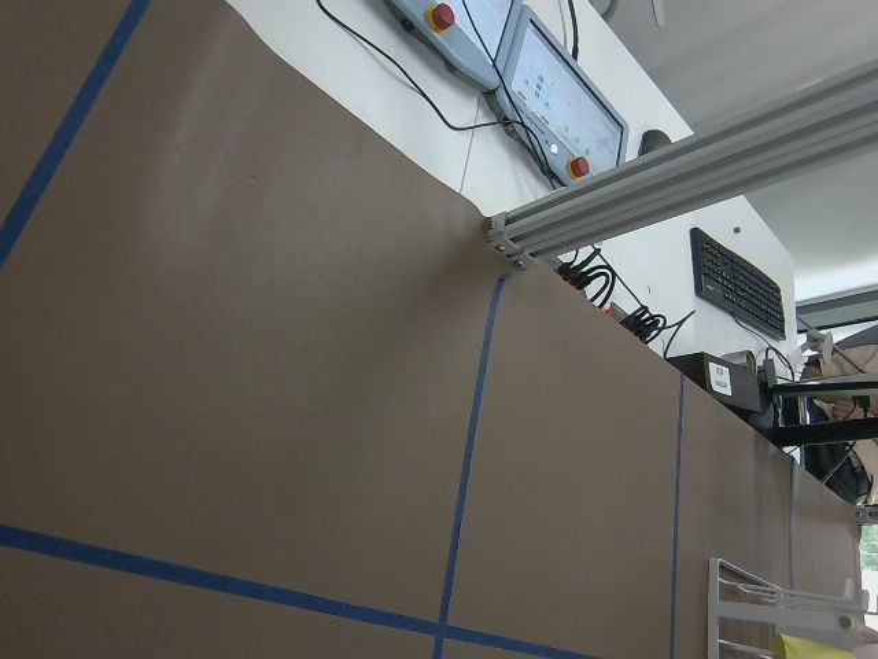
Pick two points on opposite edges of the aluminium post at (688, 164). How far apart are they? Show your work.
True size ≈ 6.1 cm
Edge pixels: (679, 141), (705, 206)
Size in pixels = sqrt((705 - 679)^2 + (206 - 141)^2) = 70 px
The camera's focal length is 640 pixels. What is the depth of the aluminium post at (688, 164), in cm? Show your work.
Distance from the camera = focal length * true size / size in pixels = 640 * 6.1 / 70 = 55.8 cm
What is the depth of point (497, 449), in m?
0.623
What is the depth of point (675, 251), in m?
1.232
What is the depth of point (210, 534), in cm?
41.6
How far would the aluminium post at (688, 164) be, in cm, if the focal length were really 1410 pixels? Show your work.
Distance from the camera = focal length * true size / size in pixels = 1410 * 6.1 / 70 = 122.9 cm
